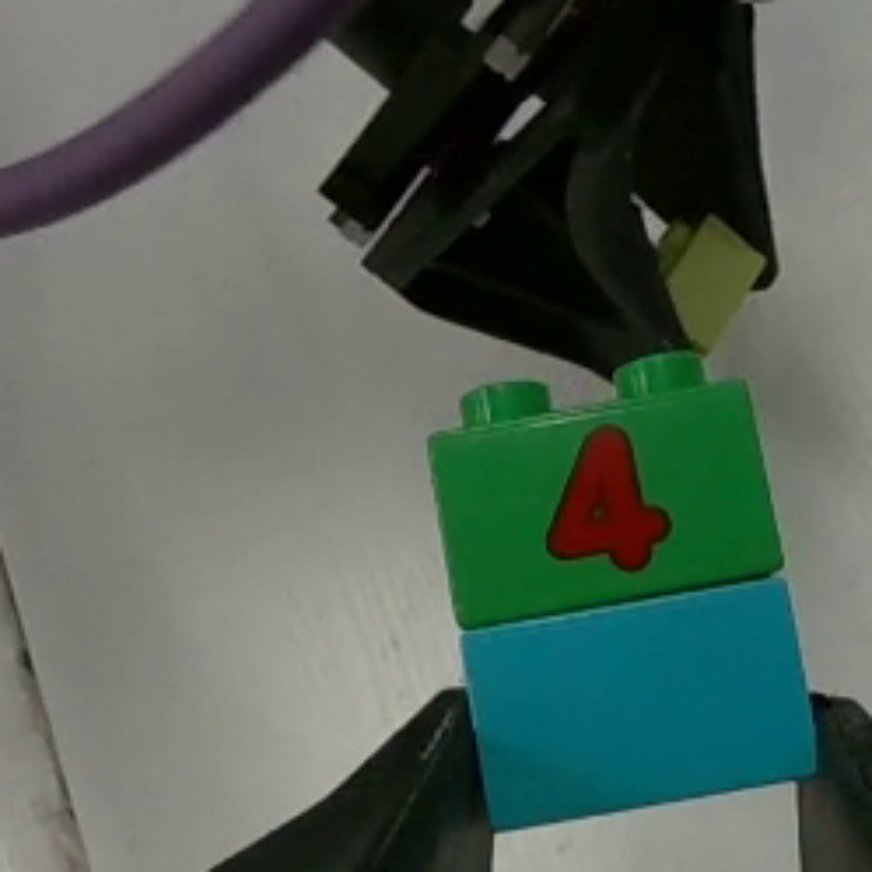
Operator: How long is it, the dark green brick located at [506, 467]? Answer in cm. No need to be exact.
Robot: 3 cm
